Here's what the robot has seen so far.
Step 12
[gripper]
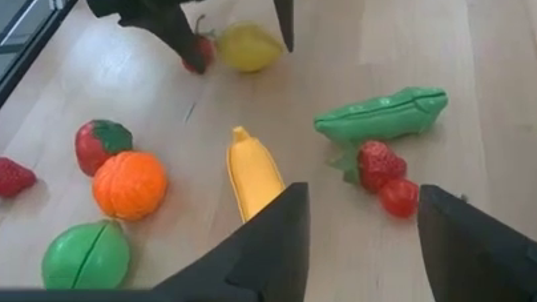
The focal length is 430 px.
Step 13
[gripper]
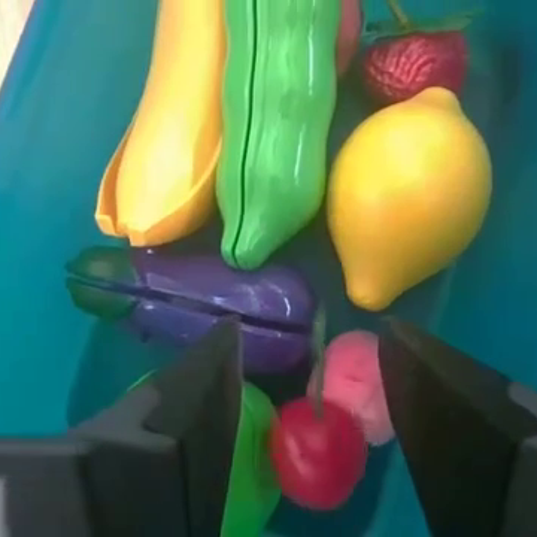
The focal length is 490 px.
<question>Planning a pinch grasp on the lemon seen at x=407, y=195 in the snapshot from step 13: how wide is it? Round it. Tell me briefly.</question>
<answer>Maybe 2 inches.</answer>
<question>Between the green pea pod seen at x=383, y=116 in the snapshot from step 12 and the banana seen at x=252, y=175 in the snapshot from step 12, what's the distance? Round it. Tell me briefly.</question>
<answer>About 4 inches, straight-line.</answer>
